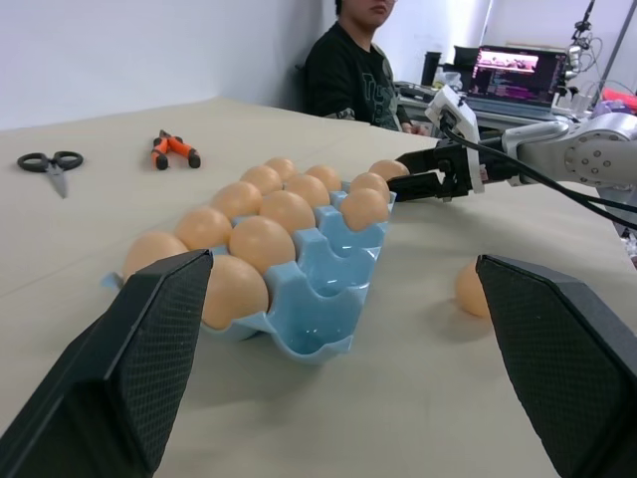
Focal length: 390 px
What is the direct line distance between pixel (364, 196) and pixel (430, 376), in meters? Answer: It comes to 0.158 m.
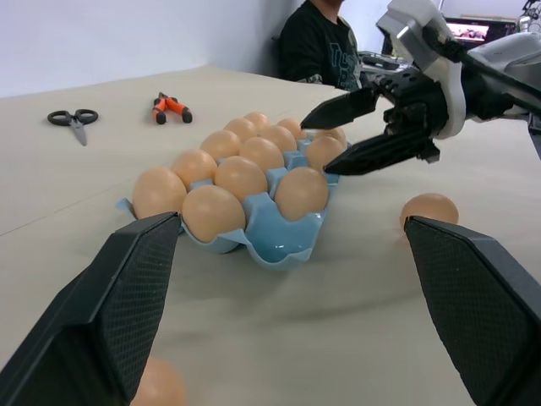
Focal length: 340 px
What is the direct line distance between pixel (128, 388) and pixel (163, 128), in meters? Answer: It comes to 0.475 m.
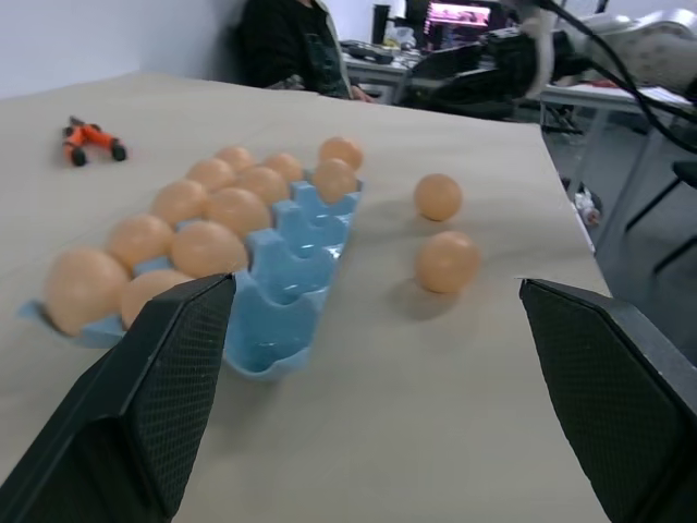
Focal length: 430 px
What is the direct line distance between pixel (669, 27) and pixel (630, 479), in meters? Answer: It comes to 0.425 m.
